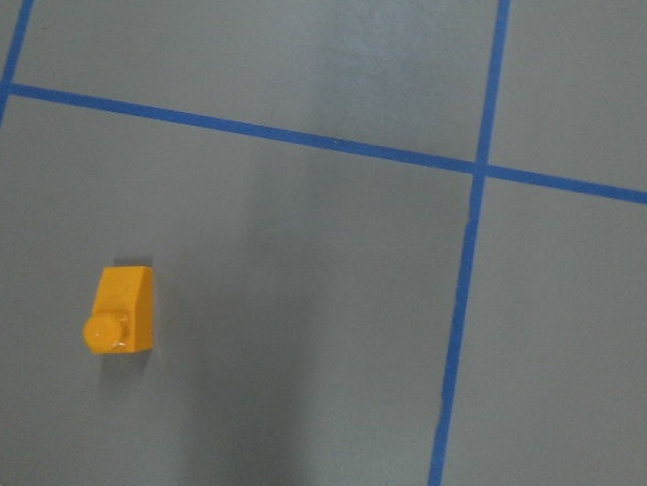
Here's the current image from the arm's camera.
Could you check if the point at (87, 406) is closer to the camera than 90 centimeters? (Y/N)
Y
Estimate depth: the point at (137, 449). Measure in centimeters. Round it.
37
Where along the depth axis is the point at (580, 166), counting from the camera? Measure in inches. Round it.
16
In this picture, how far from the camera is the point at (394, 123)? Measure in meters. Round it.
0.40
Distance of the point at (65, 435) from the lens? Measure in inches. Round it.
15
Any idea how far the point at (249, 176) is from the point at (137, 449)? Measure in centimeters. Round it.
23
